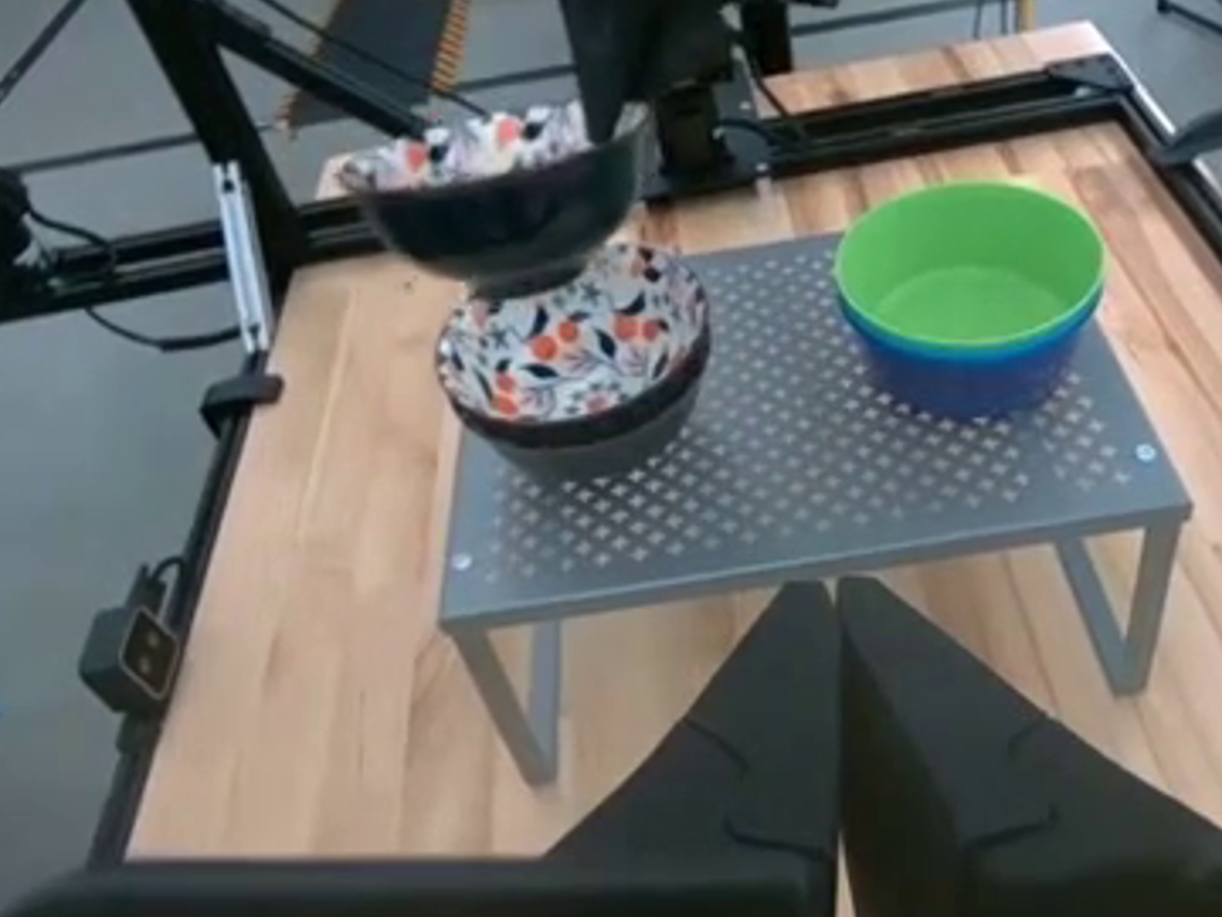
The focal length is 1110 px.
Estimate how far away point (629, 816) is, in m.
0.06
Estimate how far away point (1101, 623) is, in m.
0.58
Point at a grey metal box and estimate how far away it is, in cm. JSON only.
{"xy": [806, 483], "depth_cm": 49.1}
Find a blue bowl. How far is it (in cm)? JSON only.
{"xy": [972, 361], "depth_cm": 46.1}
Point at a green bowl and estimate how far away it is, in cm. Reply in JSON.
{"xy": [972, 276], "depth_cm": 52.3}
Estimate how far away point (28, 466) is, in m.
2.08
